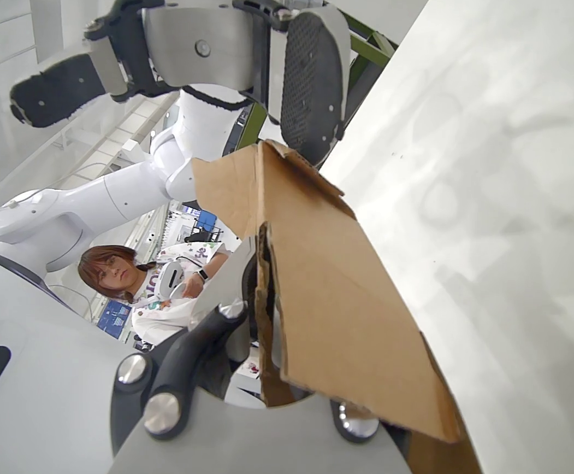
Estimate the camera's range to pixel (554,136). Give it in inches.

approximately 7.0 inches

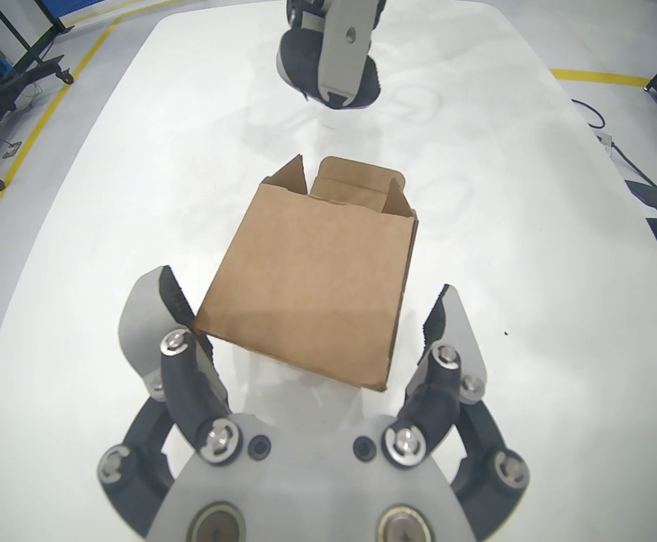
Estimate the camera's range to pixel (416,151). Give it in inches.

approximately 9.3 inches

